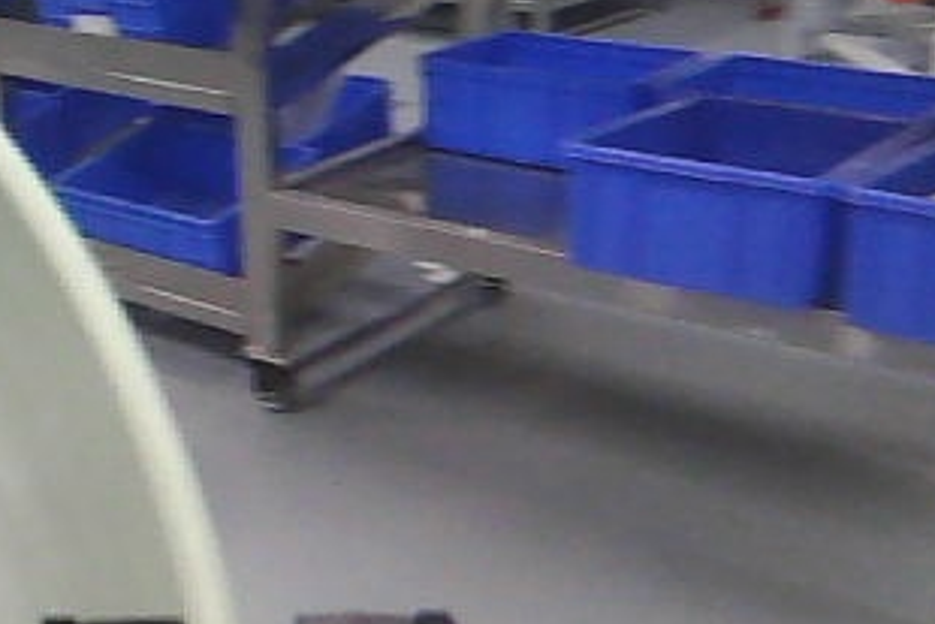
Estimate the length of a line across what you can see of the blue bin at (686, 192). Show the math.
Physical size ~ 33.0 cm
Endpoints: (570, 176), (839, 213)
Apparent size = sqrt((839 - 570)**2 + (213 - 176)**2) = 272 px
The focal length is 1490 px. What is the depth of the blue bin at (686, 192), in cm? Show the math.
Distance from the camera = focal length * physical size / apparent size = 1490 * 33.0 / 272 = 180.8 cm
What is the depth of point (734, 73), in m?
2.248
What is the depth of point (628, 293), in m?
1.940
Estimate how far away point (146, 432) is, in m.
0.135
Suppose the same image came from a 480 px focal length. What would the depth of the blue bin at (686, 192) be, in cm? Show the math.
Distance from the camera = focal length * physical size / apparent size = 480 * 33.0 / 272 = 58.2 cm
